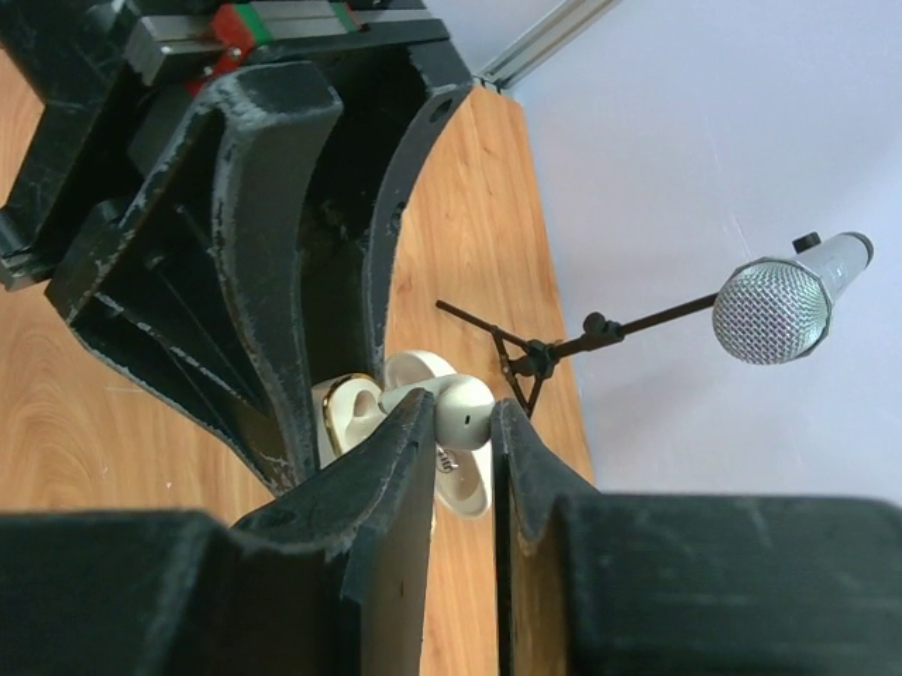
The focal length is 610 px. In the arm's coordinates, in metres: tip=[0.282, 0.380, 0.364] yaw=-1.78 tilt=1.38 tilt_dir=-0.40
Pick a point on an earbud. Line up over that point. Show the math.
Earbud: at (461, 393)
Where the gripper would land: (96, 529)
Error right in the picture ≈ -0.006 m, after correcting for the viewing angle (in raw pixels, the point is right of the landing spot)
Error up in the picture ≈ 0.001 m
Picture right, in the arm's axes = (cos(yaw), sin(yaw)) = (cos(-1.78), sin(-1.78)) = (-0.208, -0.978)
Picture up, in the arm's axes = (-sin(yaw), cos(yaw)) = (0.978, -0.208)
Move = error right × picture right + error up × picture up = -0.006 × (-0.208, -0.978) + 0.001 × (0.978, -0.208) = (0.002, 0.006) m
New position = tip + move = (0.282, 0.380) + (0.002, 0.006) = (0.284, 0.386) m
Distance to move = √(0.002² + 0.006²) = 0.006 m
Lined up before moving (within 0.02 m)? 0.006 < 0.02, so yes
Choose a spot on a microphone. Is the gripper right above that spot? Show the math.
Microphone: at (781, 292)
Where the gripper would land: (96, 529)
Error right in the picture ≈ 0.151 m
Error up in the picture ≈ 0.077 m
Picture right, in the arm's axes = (cos(yaw), sin(yaw)) = (cos(-1.78), sin(-1.78)) = (-0.208, -0.978)
Picture up, in the arm's axes = (-sin(yaw), cos(yaw)) = (0.978, -0.208)
Move = error right × picture right + error up × picture up = 0.151 × (-0.208, -0.978) + 0.077 × (0.978, -0.208) = (0.044, -0.164) m
New position = tip + move = (0.282, 0.380) + (0.044, -0.164) = (0.326, 0.216) m
Distance to move = √(0.044² + (-0.164)²) = 0.170 m
Lined up (within 0.02 m)? 0.170 ≥ 0.02, so no
